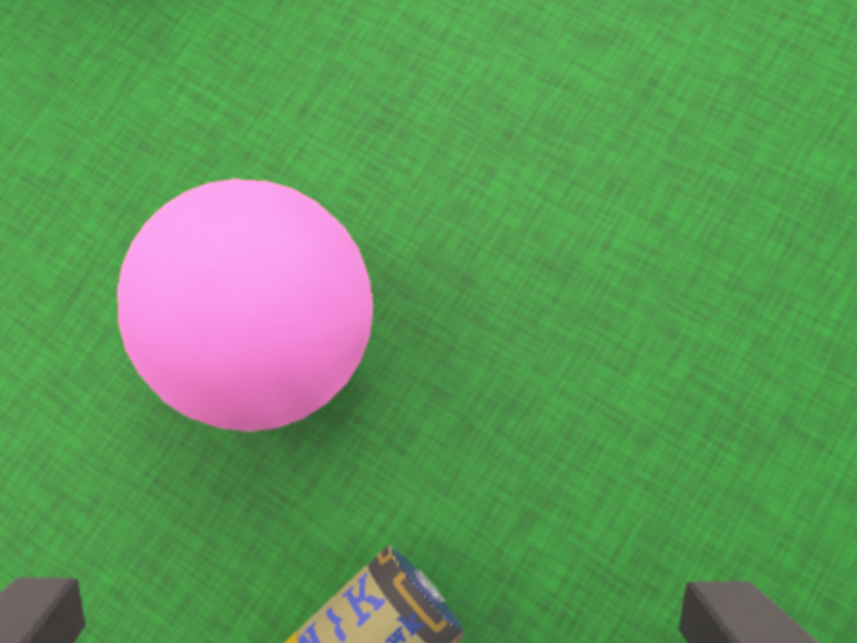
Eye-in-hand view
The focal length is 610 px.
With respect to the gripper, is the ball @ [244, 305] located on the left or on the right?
left

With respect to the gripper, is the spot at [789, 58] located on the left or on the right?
right

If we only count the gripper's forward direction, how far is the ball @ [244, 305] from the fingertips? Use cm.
2.9 centimeters

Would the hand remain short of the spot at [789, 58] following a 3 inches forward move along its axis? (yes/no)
yes

